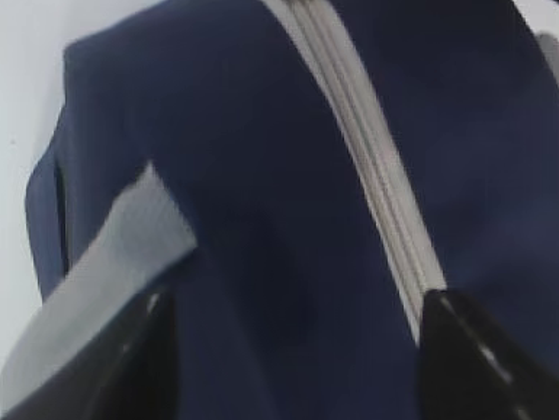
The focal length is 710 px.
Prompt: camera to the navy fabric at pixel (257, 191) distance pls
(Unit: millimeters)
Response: It's roughly 142 millimeters from the lens.

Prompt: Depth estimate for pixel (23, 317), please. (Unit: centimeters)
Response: Roughly 33.8 centimeters.

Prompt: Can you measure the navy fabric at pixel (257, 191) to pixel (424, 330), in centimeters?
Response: ~4.4 centimeters

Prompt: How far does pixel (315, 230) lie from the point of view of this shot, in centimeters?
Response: It's about 14.4 centimeters away.

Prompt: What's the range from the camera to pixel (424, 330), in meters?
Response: Approximately 0.115 meters.

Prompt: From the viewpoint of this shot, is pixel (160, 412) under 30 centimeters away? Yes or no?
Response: yes

